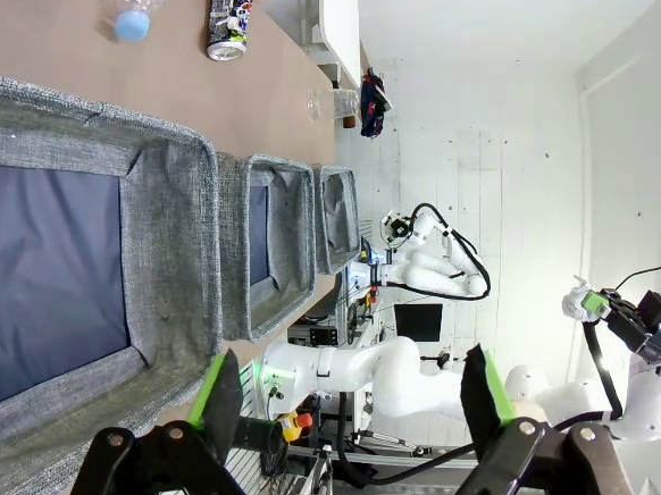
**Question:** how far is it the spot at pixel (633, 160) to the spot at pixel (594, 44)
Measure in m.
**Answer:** 0.94

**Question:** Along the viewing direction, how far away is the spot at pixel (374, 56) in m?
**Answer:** 3.37

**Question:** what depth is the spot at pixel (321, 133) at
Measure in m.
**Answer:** 1.03

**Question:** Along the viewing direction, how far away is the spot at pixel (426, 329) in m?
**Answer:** 3.01

